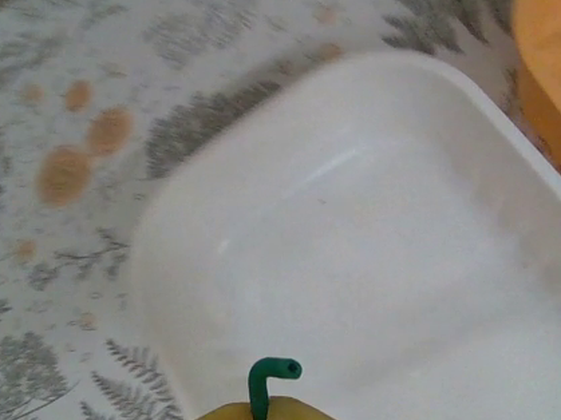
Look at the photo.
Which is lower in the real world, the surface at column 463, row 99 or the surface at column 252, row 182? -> the surface at column 252, row 182
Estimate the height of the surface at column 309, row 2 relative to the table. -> 0.0 inches
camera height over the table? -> 10.2 inches
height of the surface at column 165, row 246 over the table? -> 2.0 inches
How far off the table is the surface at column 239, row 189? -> 1.4 inches
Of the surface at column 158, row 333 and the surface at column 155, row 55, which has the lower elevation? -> the surface at column 155, row 55
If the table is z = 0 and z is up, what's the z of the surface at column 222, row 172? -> 2.0 inches
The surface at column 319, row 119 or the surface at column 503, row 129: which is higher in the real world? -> the surface at column 503, row 129
